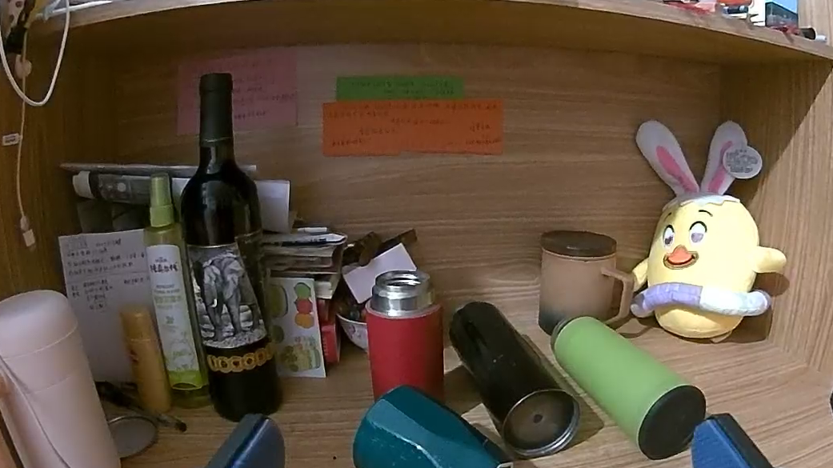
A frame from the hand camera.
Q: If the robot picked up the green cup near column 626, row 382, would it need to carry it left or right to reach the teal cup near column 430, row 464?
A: left
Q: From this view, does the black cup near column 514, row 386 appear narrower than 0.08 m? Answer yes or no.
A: yes
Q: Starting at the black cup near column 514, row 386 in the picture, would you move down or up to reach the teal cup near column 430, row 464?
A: down
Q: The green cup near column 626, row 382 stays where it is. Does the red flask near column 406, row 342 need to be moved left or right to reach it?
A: right
